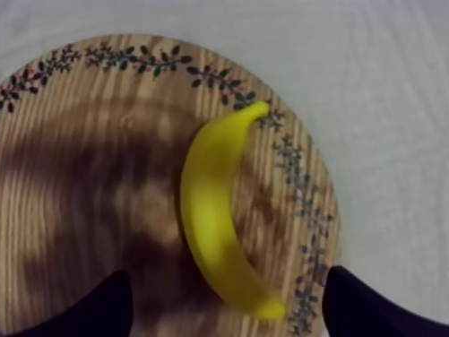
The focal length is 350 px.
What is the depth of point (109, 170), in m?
0.247
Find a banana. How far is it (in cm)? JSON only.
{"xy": [235, 280], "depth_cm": 22.3}
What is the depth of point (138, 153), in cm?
25.0
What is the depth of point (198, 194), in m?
0.226
